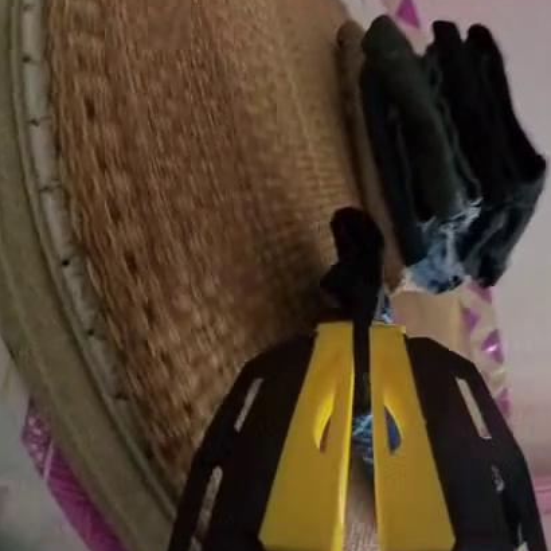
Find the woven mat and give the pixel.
(175, 174)
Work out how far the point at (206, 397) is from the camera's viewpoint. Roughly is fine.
The estimated depth of the point at (206, 397) from the camera is 20cm.
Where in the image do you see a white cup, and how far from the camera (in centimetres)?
No white cup in view, so I can't say.
